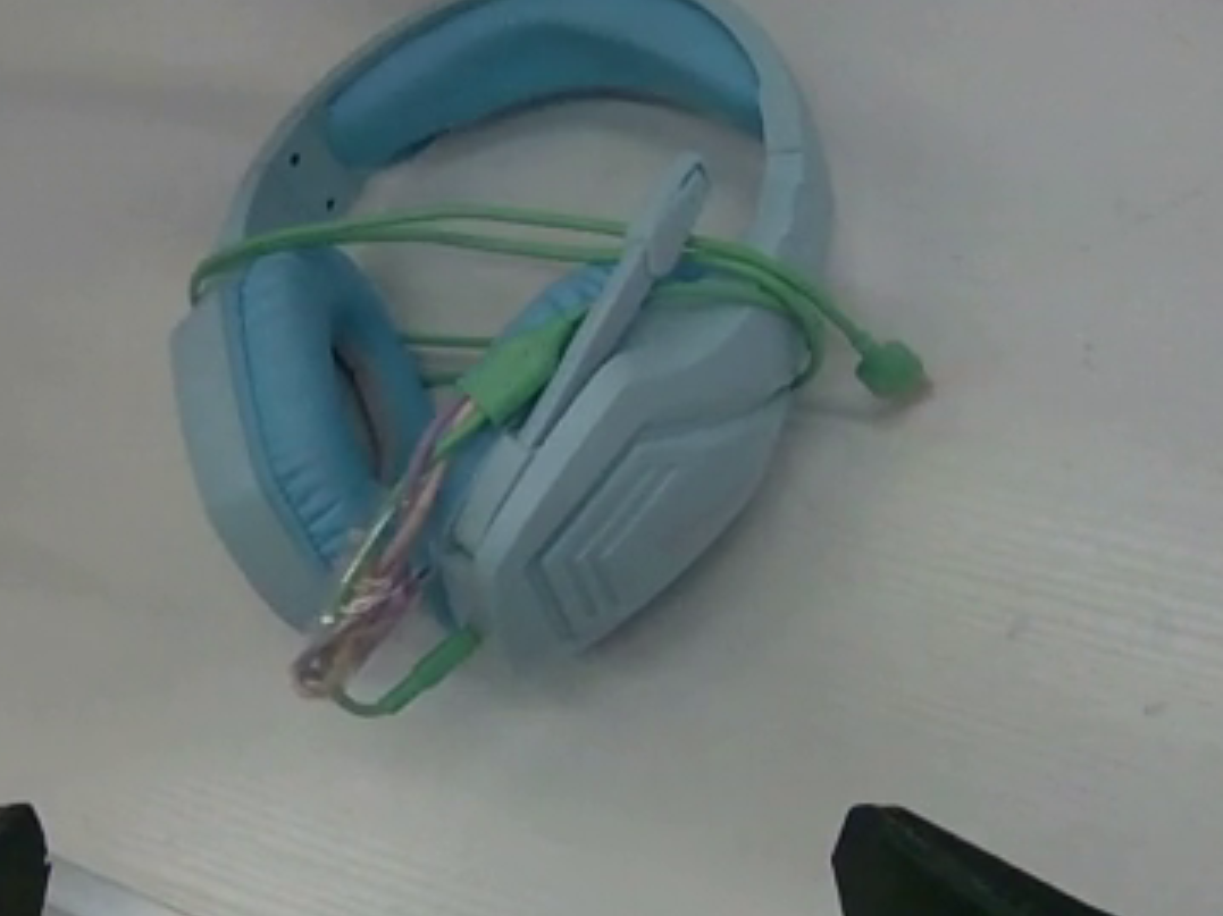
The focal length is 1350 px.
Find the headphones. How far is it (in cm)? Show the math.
Location: (522, 498)
Opposite edges: (200, 482), (822, 172)
Apparent size = sqrt((822 - 200)^2 + (482 - 172)^2) = 695 px
Actual size ≈ 17.9 cm
Depth = focal length * actual size / apparent size = 1350 * 17.9 / 695 = 34.8 cm
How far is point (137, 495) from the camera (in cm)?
47.2
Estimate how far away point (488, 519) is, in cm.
32.3
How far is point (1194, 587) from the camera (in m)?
0.344
